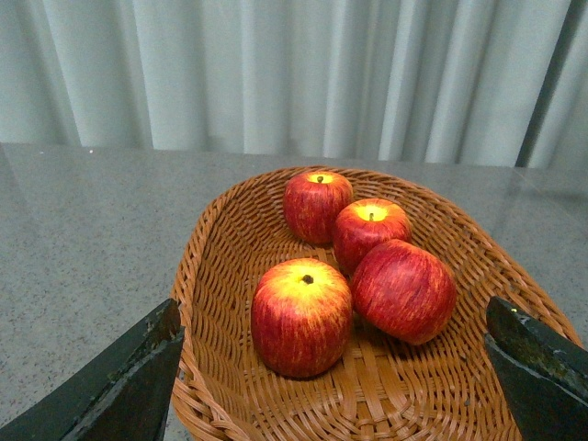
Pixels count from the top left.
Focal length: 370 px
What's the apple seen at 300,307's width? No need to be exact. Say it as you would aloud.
Six centimetres.

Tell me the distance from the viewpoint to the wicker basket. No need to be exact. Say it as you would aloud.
Twenty-three centimetres.

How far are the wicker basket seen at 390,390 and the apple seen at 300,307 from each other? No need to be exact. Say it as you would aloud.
Eight centimetres.

